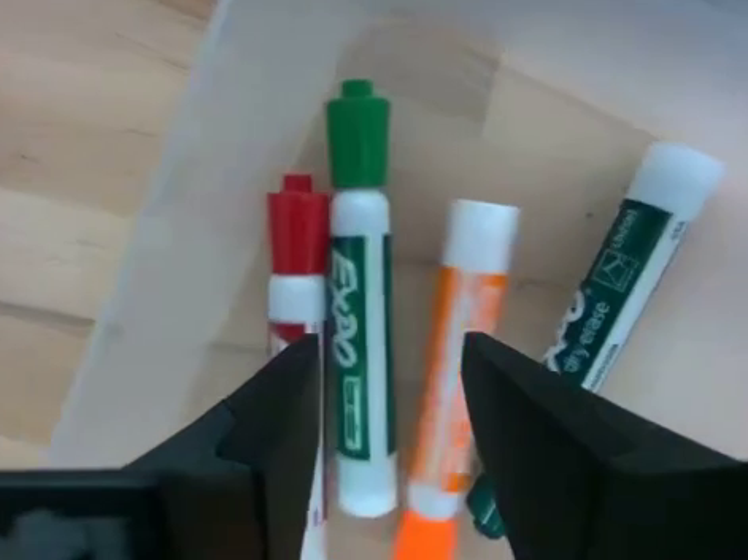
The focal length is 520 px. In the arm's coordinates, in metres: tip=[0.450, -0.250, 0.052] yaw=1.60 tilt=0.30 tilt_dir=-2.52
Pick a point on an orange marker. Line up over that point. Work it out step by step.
Orange marker: pixel (485, 221)
Going straight down, the gripper lands at: (416, 315)
Gap right in the picture ≈ 0.019 m
Gap up in the picture ≈ 0.028 m
Picture right, in the arm's axes = (cos(yaw), sin(yaw)) = (cos(1.60), sin(1.60)) = (-0.029, 1.000)
Picture up, in the arm's axes = (-sin(yaw), cos(yaw)) = (-1.000, -0.029)
Move = gap right × picture right + gap up × picture up = 0.019 × (-0.029, 1.000) + 0.028 × (-1.000, -0.029) = (-0.029, 0.018) m
Target = tip + move = (0.450, -0.250) + (-0.029, 0.018) = (0.421, -0.232) m
Length of the move = √((-0.029)² + 0.018²) = 0.034 m
Lined up already (within 0.02 m)? 0.034 ≥ 0.02, so no
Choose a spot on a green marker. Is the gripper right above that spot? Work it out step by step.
Green marker: pixel (678, 175)
Going straight down, the gripper lands at: (416, 315)
Gap right in the picture ≈ 0.068 m
Gap up in the picture ≈ 0.041 m
Picture right, in the arm's axes = (cos(yaw), sin(yaw)) = (cos(1.60), sin(1.60)) = (-0.029, 1.000)
Picture up, in the arm's axes = (-sin(yaw), cos(yaw)) = (-1.000, -0.029)
Move = gap right × picture right + gap up × picture up = 0.068 × (-0.029, 1.000) + 0.041 × (-1.000, -0.029) = (-0.043, 0.067) m
Target = tip + move = (0.450, -0.250) + (-0.043, 0.067) = (0.407, -0.183) m
Length of the move = √((-0.043)² + 0.067²) = 0.080 m
Lined up (within 0.02 m)? 0.080 ≥ 0.02, so no
